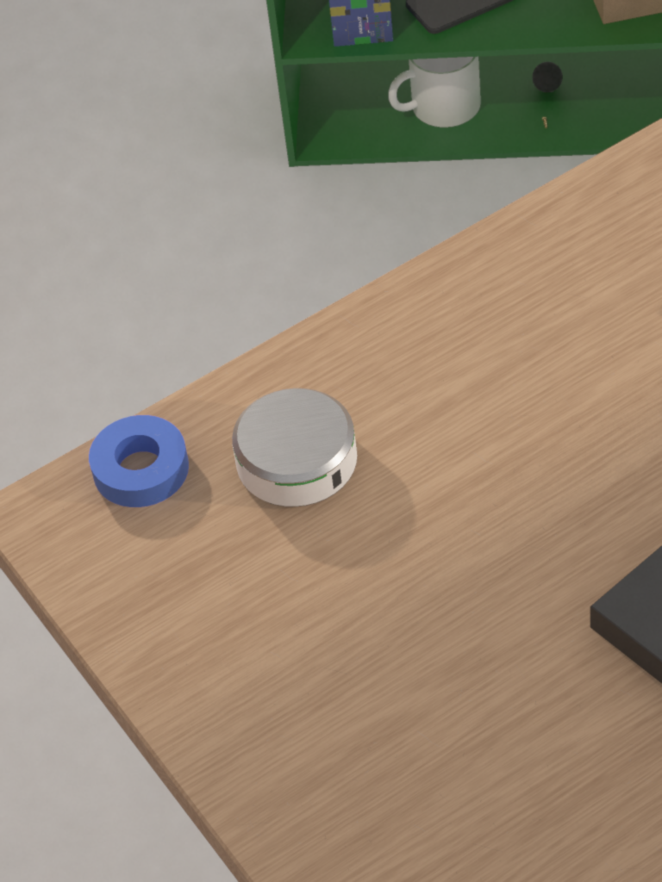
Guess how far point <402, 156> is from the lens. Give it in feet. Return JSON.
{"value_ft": 10.2}
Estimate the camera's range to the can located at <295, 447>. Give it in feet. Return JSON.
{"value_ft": 5.5}
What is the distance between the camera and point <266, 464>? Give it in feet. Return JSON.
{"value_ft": 5.4}
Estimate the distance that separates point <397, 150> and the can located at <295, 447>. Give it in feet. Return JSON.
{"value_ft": 4.9}
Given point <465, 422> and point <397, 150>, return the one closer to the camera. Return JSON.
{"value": "point <465, 422>"}
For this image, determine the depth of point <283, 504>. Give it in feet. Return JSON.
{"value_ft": 5.5}
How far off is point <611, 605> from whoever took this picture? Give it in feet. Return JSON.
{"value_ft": 5.1}
